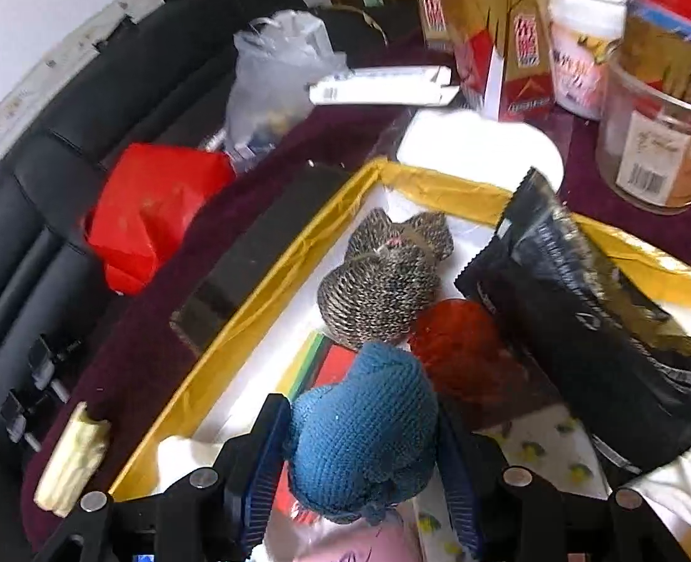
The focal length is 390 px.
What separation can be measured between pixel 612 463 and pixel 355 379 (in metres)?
0.104

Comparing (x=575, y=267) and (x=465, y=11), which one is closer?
(x=575, y=267)

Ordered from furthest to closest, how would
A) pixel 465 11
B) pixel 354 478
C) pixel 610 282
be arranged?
1. pixel 465 11
2. pixel 610 282
3. pixel 354 478

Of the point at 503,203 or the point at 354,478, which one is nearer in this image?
the point at 354,478

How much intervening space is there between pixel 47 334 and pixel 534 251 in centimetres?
103.5

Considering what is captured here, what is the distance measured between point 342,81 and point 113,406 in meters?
0.329

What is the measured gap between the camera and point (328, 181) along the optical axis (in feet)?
0.864

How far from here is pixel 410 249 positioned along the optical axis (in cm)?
16.2

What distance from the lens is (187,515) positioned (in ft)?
0.199

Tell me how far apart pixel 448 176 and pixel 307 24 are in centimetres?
92.7

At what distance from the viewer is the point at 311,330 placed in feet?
0.641

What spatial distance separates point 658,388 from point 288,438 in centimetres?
12.3

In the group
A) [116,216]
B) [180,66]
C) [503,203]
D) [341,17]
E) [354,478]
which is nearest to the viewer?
[354,478]

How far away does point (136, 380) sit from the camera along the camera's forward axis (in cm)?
23.3

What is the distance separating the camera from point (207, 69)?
0.954 meters

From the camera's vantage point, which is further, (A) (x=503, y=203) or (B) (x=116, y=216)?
(B) (x=116, y=216)

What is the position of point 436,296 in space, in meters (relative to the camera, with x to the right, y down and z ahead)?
(0.038, 0.007, 0.160)

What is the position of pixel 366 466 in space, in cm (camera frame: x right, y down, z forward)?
(0.5, 4.5, 8.6)

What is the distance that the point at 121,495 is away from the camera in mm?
151

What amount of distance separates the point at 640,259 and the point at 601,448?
0.085 metres

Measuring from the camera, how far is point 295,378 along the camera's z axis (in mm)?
176

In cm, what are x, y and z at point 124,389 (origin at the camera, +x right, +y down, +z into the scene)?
(-15.8, 7.4, 23.2)

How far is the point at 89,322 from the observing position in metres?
0.812
